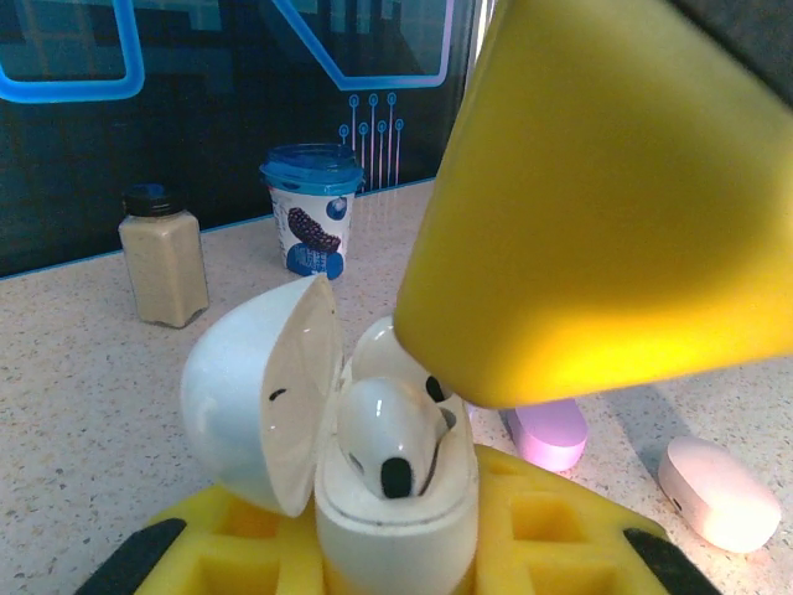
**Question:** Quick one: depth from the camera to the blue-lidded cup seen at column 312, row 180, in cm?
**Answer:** Approx. 41.4 cm

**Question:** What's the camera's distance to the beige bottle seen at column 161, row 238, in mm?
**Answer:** Approx. 340 mm

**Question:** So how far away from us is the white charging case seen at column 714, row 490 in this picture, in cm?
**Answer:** Approx. 24.1 cm

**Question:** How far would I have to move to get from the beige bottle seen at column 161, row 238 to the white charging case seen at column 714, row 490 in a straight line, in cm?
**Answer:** Approx. 36.9 cm

